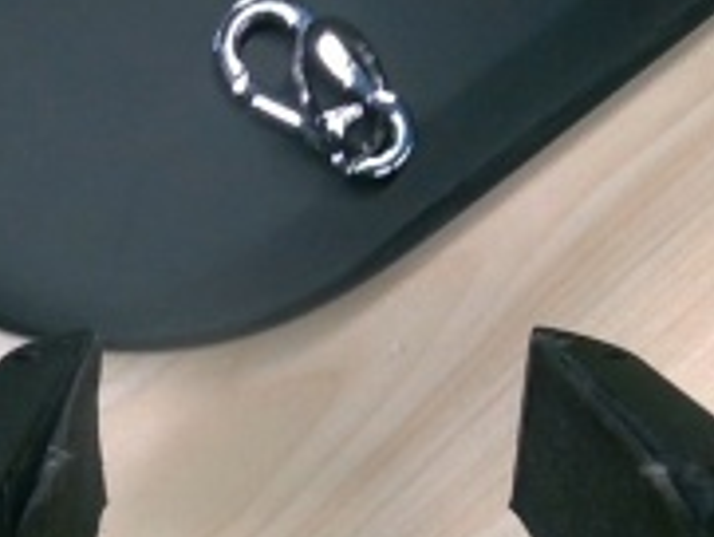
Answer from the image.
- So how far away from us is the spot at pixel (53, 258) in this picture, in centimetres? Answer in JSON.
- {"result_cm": 17.7}
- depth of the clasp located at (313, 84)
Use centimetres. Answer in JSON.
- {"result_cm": 19.0}
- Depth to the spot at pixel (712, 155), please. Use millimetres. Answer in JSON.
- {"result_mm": 213}
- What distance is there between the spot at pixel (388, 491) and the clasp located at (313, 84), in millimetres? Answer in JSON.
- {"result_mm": 91}
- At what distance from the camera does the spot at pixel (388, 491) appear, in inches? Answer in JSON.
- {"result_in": 7.5}
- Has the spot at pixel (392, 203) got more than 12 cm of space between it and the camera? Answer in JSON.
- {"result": true}
